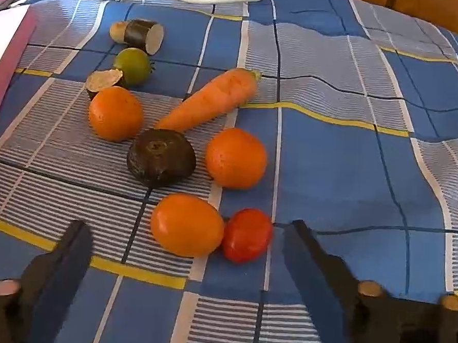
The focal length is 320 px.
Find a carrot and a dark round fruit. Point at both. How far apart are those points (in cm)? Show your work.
Carrot: pixel (212, 99), depth ≈ 23.0 cm
Dark round fruit: pixel (160, 158), depth ≈ 19.3 cm
Difference across the image ≈ 5.3 cm
Depth difference = 23.0 - 19.3 = 3.7 cm
Straight-line distance = sqrt(difference across the image^2 + depth difference^2) = sqrt(5.3^2 + 3.7^2) = 6.5 cm
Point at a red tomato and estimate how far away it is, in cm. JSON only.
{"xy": [246, 235], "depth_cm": 15.7}
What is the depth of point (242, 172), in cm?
18.5
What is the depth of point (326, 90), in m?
0.27
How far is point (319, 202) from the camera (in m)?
0.19
